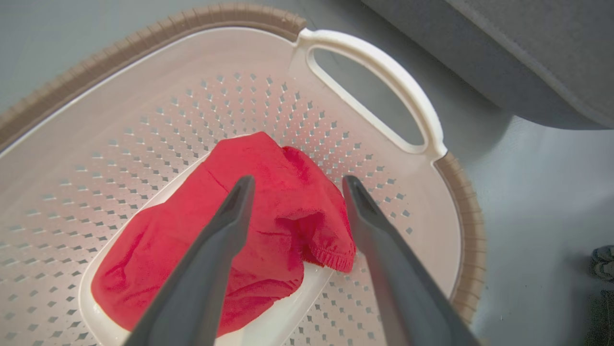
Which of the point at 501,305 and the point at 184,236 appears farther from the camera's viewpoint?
the point at 501,305

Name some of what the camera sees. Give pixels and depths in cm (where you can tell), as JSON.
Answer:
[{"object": "white handle", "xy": [383, 82]}, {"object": "cream perforated basket", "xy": [144, 120], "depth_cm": 16.9}, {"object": "red garment", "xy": [259, 230], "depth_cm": 16.9}]

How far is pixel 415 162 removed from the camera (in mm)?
152

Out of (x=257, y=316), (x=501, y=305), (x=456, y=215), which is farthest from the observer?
(x=501, y=305)

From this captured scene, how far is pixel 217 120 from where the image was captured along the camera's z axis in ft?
0.72

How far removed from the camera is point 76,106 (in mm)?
127

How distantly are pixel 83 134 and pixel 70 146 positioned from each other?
1.1 cm

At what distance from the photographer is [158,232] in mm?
198

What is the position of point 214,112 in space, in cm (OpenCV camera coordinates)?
(-8.4, -4.8, 20.8)

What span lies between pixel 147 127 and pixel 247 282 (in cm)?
14.0

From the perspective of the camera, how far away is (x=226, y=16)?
0.476 ft

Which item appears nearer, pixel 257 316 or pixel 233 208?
pixel 233 208

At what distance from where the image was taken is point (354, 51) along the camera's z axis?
130 millimetres

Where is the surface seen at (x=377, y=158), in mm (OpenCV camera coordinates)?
(52, -6, 177)

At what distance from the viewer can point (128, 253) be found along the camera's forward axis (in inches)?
7.87

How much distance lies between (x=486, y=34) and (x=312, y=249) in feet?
0.91

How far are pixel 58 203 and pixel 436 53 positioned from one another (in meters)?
0.41

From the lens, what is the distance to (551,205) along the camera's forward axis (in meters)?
0.33
